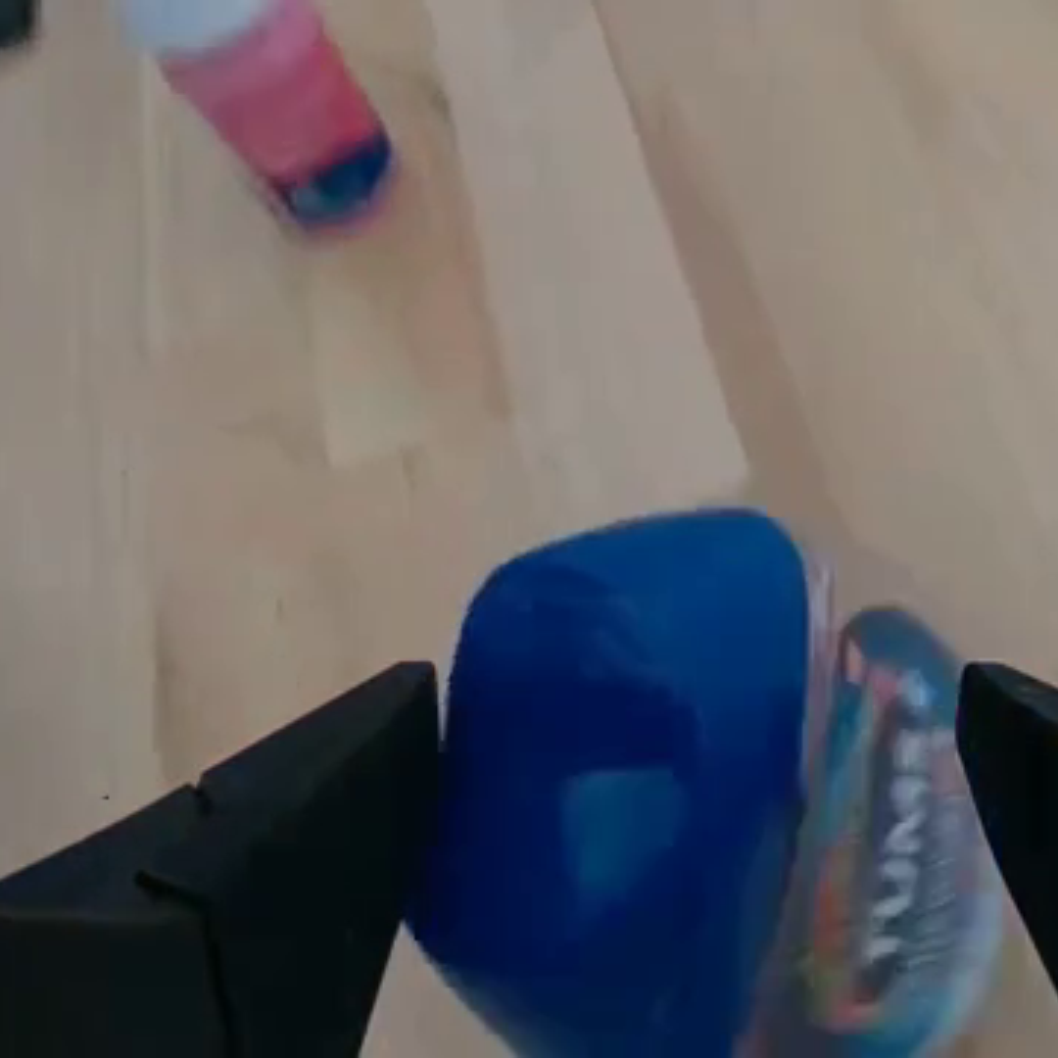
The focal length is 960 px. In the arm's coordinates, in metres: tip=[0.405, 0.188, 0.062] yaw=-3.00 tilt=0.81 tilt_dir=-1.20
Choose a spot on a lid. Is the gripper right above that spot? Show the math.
Lid: pixel (565, 733)
Where the gripper would land: (710, 696)
Gap right in the picture ≈ -0.011 m
Gap up in the picture ≈ -0.007 m
Picture right, in the arm's axes = (cos(yaw), sin(yaw)) = (cos(-3.00), sin(-3.00)) = (-0.990, -0.141)
Picture up, in the arm's axes = (-sin(yaw), cos(yaw)) = (0.141, -0.990)
Move = gap right × picture right + gap up × picture up = -0.011 × (-0.990, -0.141) + (-0.007) × (0.141, -0.990) = (0.010, 0.008) m
Target = tip + move = (0.405, 0.188) + (0.010, 0.008) = (0.415, 0.196) m
Distance to move = √(0.010² + 0.008²) = 0.013 m
Lined up (within 0.02 m)? 0.013 < 0.02, so yes
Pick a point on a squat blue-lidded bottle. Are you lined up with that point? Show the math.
Squat blue-lidded bottle: pixel (656, 780)
Where the gripper would land: (710, 696)
Gap right in the picture ≈ -0.003 m
Gap up in the picture ≈ -0.012 m
Picture right, in the arm's axes = (cos(yaw), sin(yaw)) = (cos(-3.00), sin(-3.00)) = (-0.990, -0.141)
Picture up, in the arm's axes = (-sin(yaw), cos(yaw)) = (0.141, -0.990)
Move = gap right × picture right + gap up × picture up = -0.003 × (-0.990, -0.141) + (-0.012) × (0.141, -0.990) = (0.001, 0.012) m
Target = tip + move = (0.405, 0.188) + (0.001, 0.012) = (0.406, 0.200) m
Distance to move = √(0.001² + 0.012²) = 0.012 m
Lined up (within 0.02 m)? 0.012 < 0.02, so yes
